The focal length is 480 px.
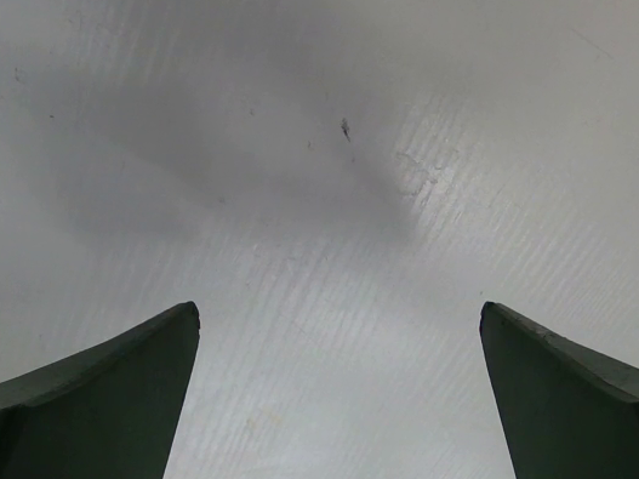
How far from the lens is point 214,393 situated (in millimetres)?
203

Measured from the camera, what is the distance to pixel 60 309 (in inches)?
7.24

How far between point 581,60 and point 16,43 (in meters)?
0.18

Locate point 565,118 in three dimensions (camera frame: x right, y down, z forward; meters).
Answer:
(0.090, -0.044, 0.172)

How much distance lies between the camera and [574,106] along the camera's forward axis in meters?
0.17

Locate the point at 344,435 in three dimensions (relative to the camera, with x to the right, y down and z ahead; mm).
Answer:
(12, 91, 217)

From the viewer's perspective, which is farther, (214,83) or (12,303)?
(12,303)

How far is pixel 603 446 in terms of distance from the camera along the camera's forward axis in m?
0.08

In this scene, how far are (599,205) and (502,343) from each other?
9.6 centimetres

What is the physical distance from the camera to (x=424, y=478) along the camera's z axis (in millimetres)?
231

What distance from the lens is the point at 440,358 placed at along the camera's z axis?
206 millimetres

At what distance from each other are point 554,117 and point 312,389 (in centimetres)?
14.6

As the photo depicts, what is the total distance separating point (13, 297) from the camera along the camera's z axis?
0.592 ft

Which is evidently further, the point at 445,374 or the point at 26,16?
the point at 445,374

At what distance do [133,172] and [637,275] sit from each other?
0.680 feet

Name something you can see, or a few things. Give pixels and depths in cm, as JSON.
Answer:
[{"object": "bare white table", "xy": [353, 238], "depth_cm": 18.2}]

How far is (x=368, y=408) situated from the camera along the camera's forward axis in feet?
0.70

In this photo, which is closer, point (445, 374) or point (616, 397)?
point (616, 397)
